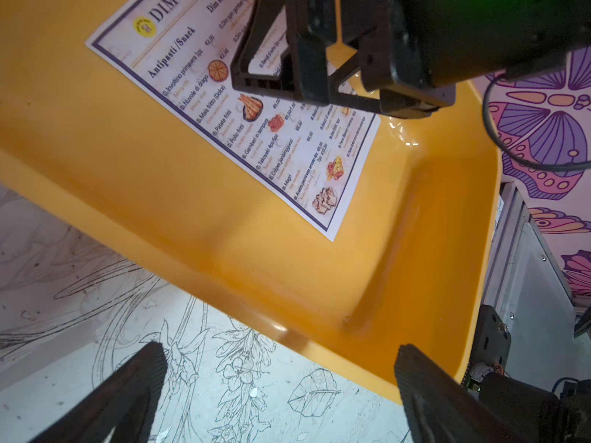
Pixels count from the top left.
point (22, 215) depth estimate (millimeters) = 120
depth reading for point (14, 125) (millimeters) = 114
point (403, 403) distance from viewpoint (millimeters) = 93
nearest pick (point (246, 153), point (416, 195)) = point (246, 153)
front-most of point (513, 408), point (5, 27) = point (5, 27)
